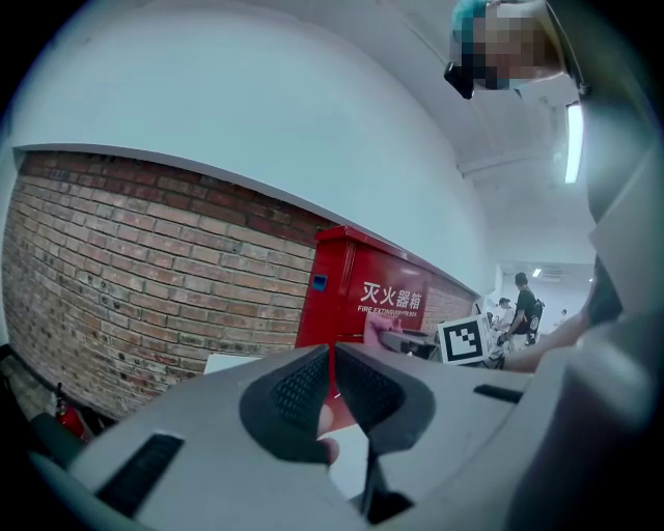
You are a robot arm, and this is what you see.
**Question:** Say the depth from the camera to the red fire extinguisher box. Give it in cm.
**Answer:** 32.3 centimeters

